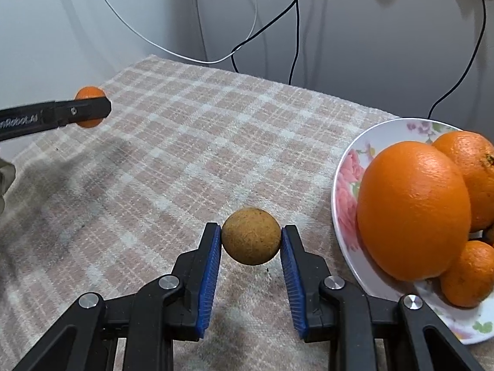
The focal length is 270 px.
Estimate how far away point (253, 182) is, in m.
0.206
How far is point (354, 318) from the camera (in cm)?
6.2
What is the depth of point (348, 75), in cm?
40.9
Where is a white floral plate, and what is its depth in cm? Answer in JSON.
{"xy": [379, 138], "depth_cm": 18.7}
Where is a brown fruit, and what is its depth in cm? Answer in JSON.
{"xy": [251, 236], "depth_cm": 11.0}
